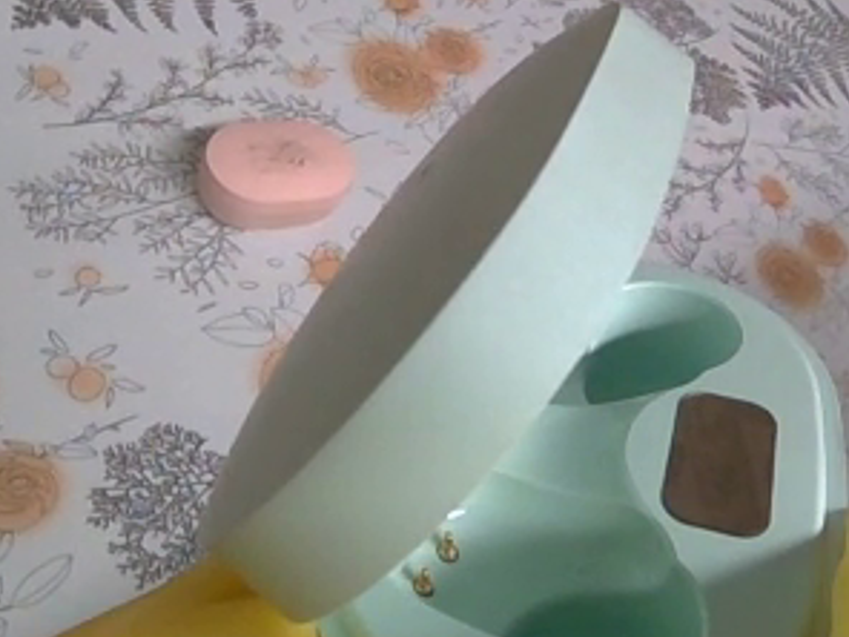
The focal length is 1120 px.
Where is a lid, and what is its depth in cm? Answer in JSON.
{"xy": [477, 288], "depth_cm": 6.4}
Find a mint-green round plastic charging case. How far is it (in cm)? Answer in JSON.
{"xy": [543, 469], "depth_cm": 8.6}
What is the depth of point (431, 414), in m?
0.063
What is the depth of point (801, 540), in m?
0.083
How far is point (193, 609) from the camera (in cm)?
7.5
